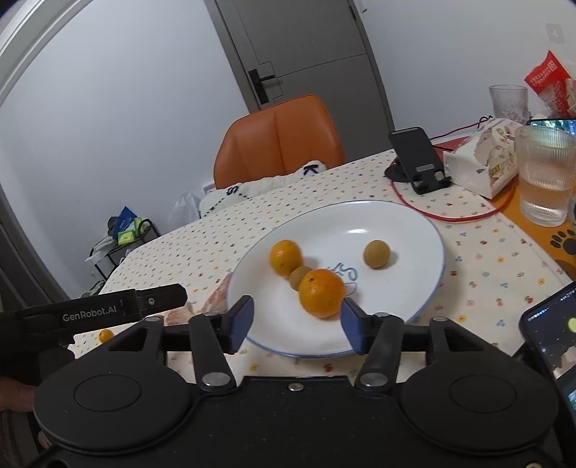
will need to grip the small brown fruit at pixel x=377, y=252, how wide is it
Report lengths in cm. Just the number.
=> 2.8
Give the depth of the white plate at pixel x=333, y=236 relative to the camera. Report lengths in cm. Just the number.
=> 32.0
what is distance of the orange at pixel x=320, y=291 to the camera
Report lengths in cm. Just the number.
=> 21.7
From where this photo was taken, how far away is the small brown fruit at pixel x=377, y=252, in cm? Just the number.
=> 25.1
